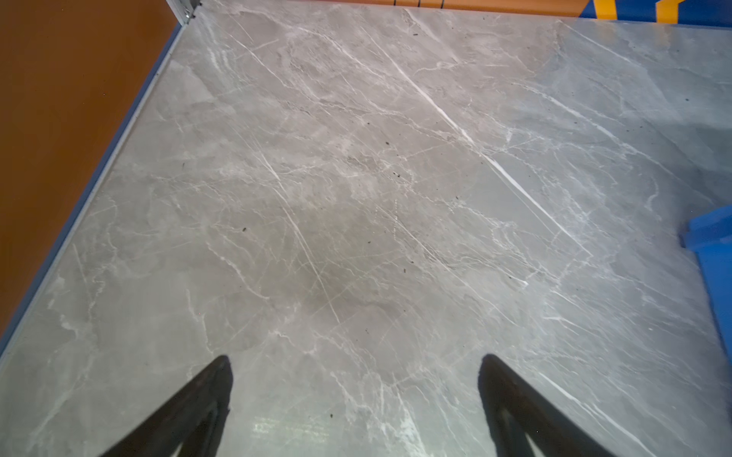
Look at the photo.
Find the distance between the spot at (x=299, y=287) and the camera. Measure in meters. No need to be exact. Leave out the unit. 0.23
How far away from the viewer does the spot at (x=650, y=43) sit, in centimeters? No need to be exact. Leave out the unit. 33
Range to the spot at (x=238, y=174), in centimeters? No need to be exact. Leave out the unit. 28
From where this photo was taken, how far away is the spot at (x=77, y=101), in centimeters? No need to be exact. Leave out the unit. 30
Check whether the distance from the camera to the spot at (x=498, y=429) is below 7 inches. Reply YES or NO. YES.
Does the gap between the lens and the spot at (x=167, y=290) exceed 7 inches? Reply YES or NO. YES.
